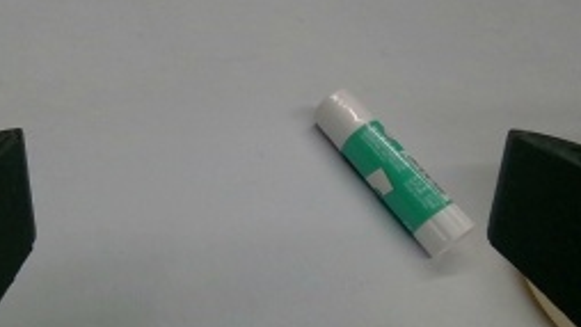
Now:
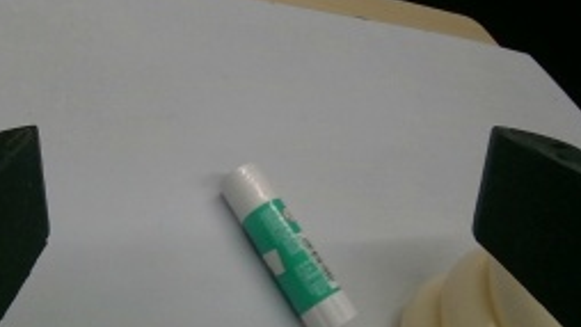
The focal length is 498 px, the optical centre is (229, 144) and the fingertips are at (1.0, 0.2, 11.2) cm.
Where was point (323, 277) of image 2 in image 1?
[434, 191]
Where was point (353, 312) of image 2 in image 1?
[470, 223]
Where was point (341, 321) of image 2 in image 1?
[459, 232]
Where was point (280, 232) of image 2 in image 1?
[383, 151]
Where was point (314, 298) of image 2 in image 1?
[428, 212]
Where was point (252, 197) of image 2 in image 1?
[348, 123]
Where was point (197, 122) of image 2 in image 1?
[280, 60]
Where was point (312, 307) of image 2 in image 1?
[426, 221]
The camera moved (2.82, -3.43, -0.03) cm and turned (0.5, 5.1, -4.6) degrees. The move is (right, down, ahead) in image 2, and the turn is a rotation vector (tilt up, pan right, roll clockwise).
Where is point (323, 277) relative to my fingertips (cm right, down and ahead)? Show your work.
Same point in image 1: (434, 191)
Lens distortion: small
Corrected for the turn = (434, 191) rotated by (-0.5, -5.1, 4.6) degrees = (380, 208)
Parallax in y = 208 − 277 = -69 px
Pixels from centre = 208 − 144 = 64 px
Depth = (focal length × move down − pixels from centre × move ahead) / parallax = (498 × (-3.43) − 64 × (-0.03)) / (-69) = (-1708.14 − (-1.92)) / (-69) = -1706.22 / (-69) = 24.7 cm
Right of the camera = (x − centre x) × depth / focal length = (323 − 229) × 24.7 / 498 = 4.7 cm
Down from the camera = (y − centre y) × depth / focal length = (277 − 144) × 24.7 / 498 = 6.6 cm
Offset = (right, down, depth) − fingertips = (4.7, 6.6, 24.7) − (1.0, 0.2, 11.2) = (3.7, 6.4, 13.5) cm
Is that point where the fingertips would close? no
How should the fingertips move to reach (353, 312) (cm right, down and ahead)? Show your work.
Same point in image 1: (470, 223)
Lens distortion: small
Corrected for the turn = (470, 223) rotated by (-0.5, -5.1, 4.6) degrees = (411, 241)
Parallax in y = 241 − 312 = -71 px
Pixels from centre = 241 − 144 = 97 px
Depth = (focal length × move down − pixels from centre × move ahead) / parallax = (498 × (-3.43) − 97 × (-0.03)) / (-71) = (-1708.14 − (-2.91)) / (-71) = -1705.23 / (-71) = 24.0 cm
Right of the camera = (x − centre x) × depth / focal length = (353 − 229) × 24.0 / 498 = 6.0 cm
Down from the camera = (y − centre y) × depth / focal length = (312 − 144) × 24.0 / 498 = 8.1 cm
Offset = (right, down, depth) − fingertips = (6.0, 8.1, 24.0) − (1.0, 0.2, 11.2) = (5.0, 7.9, 12.8) cm
Is that point where the fingertips would close? no
